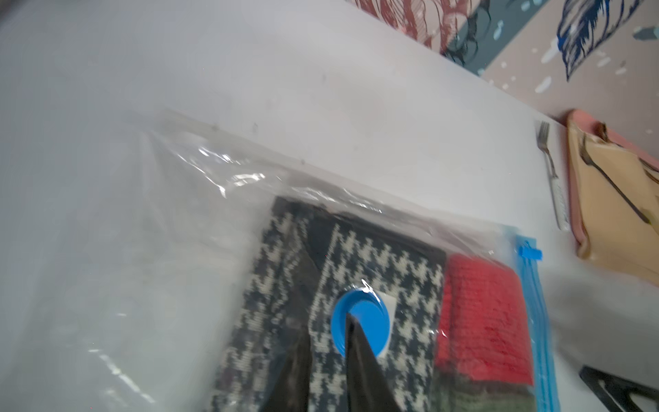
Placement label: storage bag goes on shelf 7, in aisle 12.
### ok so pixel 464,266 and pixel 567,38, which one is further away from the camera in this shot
Pixel 567,38.

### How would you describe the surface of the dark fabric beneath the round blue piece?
The dark fabric has a repeating black and white pattern.

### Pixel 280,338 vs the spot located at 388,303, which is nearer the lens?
Pixel 280,338.

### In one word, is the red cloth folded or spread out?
Folded

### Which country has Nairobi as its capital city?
Nairobi is the capital city of Kenya.

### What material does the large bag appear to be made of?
The large bag appears to be made of clear plastic.

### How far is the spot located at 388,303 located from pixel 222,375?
Roughly 14.5cm.

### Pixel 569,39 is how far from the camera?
Roughly 37.0cm.

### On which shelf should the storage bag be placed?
The storage bag should be placed on shelf 7.

